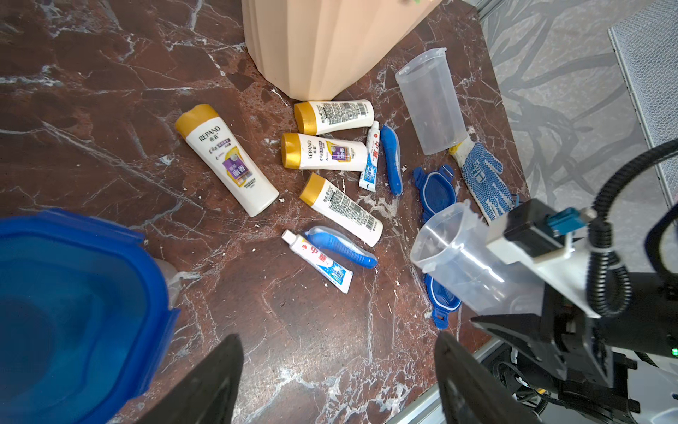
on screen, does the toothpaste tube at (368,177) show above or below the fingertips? Above
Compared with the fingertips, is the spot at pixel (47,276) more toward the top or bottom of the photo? Top
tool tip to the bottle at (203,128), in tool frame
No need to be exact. Left by 5 inches, up by 2 inches and forward by 8 inches
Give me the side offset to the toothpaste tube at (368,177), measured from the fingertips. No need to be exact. Right by 2 inches
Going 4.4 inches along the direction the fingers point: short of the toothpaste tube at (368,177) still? Yep
